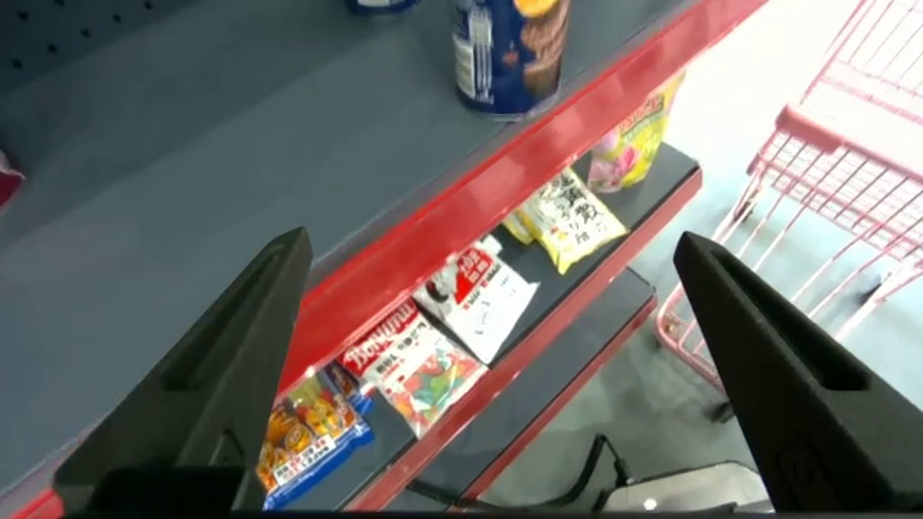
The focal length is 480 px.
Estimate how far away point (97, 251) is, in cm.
26.2
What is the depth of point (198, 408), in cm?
7.4
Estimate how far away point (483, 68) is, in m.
0.26
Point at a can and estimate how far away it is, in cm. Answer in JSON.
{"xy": [511, 30], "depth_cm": 23.7}
